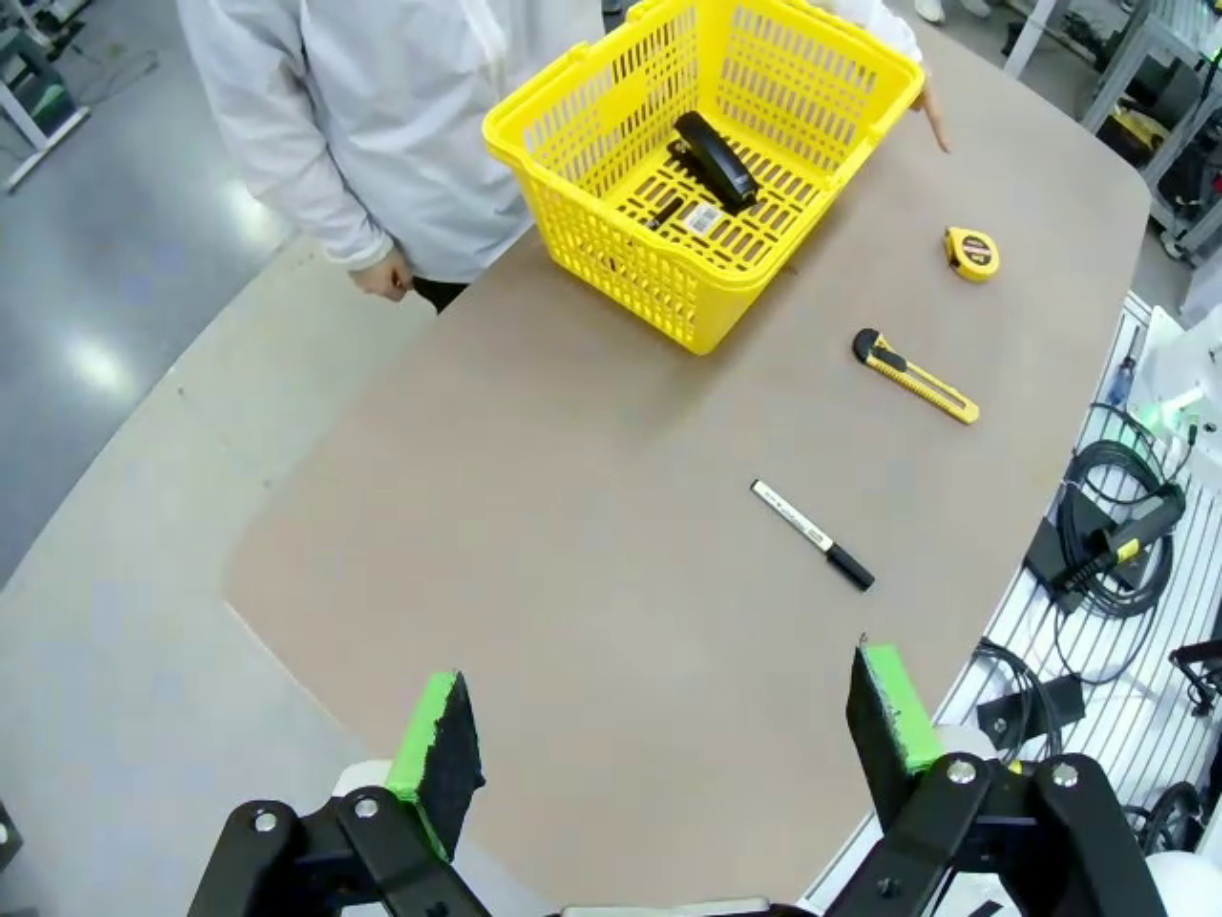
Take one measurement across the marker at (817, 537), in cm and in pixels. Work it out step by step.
Actual size ≈ 13.7 cm
Endpoints: (756, 481), (870, 586)
Size in the image = sqrt((870 - 756)^2 + (586 - 481)^2) = 155 px
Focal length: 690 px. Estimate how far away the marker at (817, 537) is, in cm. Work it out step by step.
Depth = focal length * actual size / size in the image = 690 * 13.7 / 155 = 61.0 cm
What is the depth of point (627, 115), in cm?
62.5
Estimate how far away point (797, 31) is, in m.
0.573
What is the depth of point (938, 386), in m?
0.625
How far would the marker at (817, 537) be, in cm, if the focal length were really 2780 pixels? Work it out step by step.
Depth = focal length * actual size / size in the image = 2780 * 13.7 / 155 = 245.7 cm
